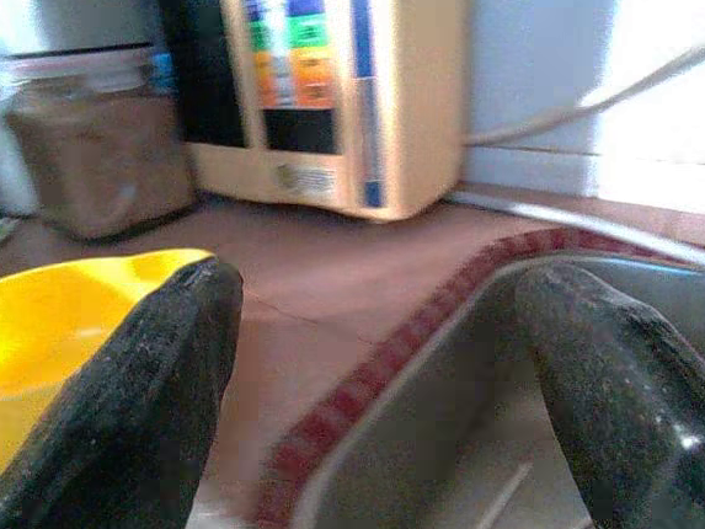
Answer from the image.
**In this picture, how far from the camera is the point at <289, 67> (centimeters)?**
33.6 centimeters

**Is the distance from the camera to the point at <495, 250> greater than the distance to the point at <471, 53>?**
No

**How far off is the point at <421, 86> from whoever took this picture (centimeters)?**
32.6 centimeters

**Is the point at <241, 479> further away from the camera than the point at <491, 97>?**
No

